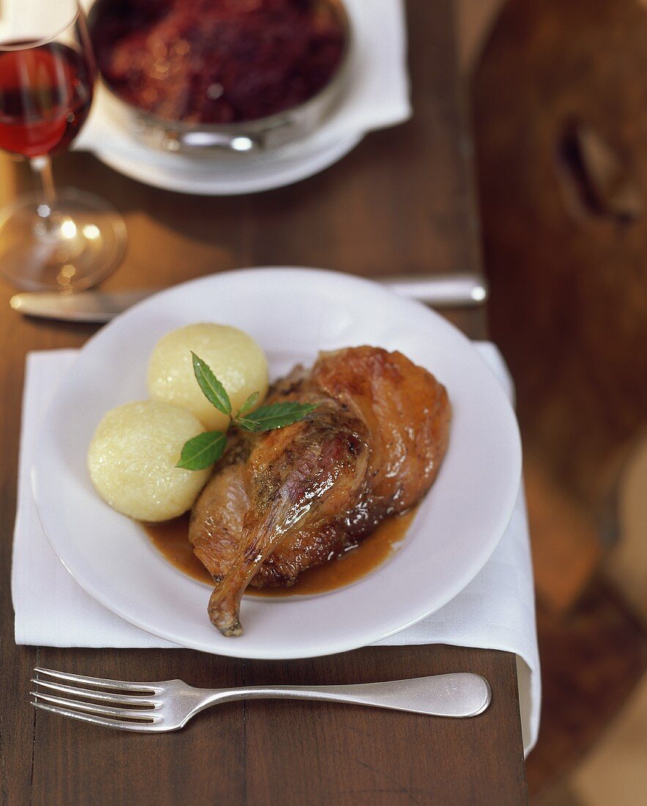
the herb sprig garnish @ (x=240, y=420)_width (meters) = 0.06
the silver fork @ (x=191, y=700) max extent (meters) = 0.21
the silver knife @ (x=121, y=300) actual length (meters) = 0.27
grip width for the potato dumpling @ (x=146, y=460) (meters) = 0.06
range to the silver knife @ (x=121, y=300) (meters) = 0.74
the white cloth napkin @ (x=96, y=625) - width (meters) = 0.25
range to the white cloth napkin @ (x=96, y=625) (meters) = 0.60
